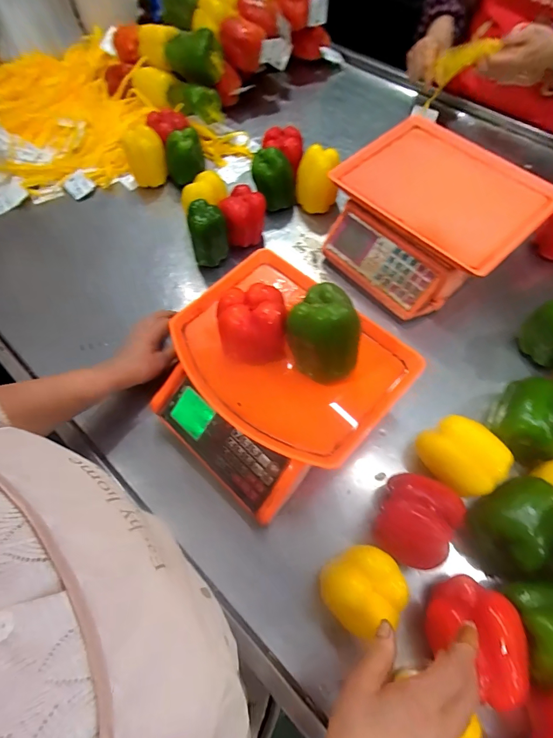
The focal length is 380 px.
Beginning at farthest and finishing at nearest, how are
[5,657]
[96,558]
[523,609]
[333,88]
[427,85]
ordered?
[333,88] > [427,85] > [523,609] > [96,558] > [5,657]

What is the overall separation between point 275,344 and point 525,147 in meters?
0.79

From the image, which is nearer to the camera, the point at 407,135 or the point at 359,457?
the point at 359,457

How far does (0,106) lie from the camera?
0.83 meters

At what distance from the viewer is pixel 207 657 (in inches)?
10.27

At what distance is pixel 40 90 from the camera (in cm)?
90.0

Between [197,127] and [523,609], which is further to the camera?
[197,127]

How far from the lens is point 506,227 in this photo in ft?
1.93

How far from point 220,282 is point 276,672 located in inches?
18.66

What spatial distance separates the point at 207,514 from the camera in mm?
514

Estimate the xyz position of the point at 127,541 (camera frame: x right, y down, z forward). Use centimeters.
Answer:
(-10.1, 11.7, 26.1)

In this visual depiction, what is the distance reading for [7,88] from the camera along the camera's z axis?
0.90 metres

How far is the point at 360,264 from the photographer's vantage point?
0.66 metres

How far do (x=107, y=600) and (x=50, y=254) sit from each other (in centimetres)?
72.2

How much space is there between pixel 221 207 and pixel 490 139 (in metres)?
0.68

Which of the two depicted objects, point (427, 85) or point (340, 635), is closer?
point (340, 635)

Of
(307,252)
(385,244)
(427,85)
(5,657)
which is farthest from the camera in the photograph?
(427,85)

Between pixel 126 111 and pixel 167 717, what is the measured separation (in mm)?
1082

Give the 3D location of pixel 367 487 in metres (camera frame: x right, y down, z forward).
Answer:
(0.126, 0.163, 0.529)

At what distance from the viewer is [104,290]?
72.8 centimetres

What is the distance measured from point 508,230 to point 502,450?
0.34 meters

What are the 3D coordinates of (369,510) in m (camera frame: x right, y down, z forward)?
(0.125, 0.189, 0.514)

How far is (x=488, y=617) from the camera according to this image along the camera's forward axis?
393 millimetres
